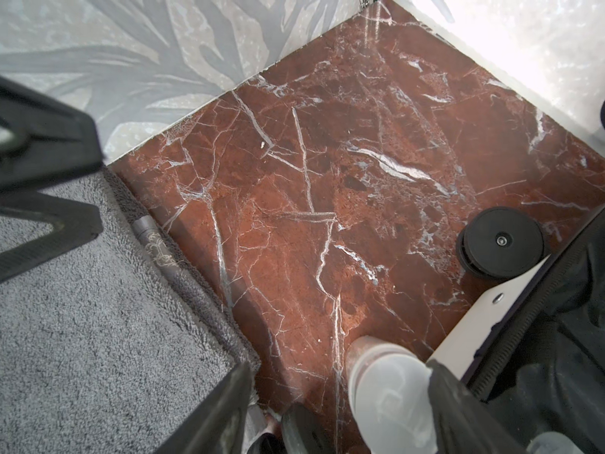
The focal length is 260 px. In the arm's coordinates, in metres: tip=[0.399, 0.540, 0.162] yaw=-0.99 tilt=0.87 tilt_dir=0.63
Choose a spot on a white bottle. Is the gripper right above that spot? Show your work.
White bottle: at (391, 396)
Where the gripper would land: (342, 357)
Gap right in the picture ~ 0.023 m
Gap up in the picture ~ -0.008 m
Picture right, in the arm's axes = (cos(yaw), sin(yaw)) = (cos(-0.99), sin(-0.99)) = (0.549, -0.836)
Picture up, in the arm's axes = (-sin(yaw), cos(yaw)) = (0.836, 0.549)
Move = gap right * picture right + gap up * picture up = 0.023 * (0.549, -0.836) + (-0.008) * (0.836, 0.549) = (0.006, -0.024) m
Target = tip + move = (0.399, 0.540) + (0.006, -0.024) = (0.405, 0.516) m
Length of the move = sqrt(0.006**2 + (-0.024)**2) = 0.025 m
Lined up (within 0.02 m)? 0.025 >= 0.02, so no
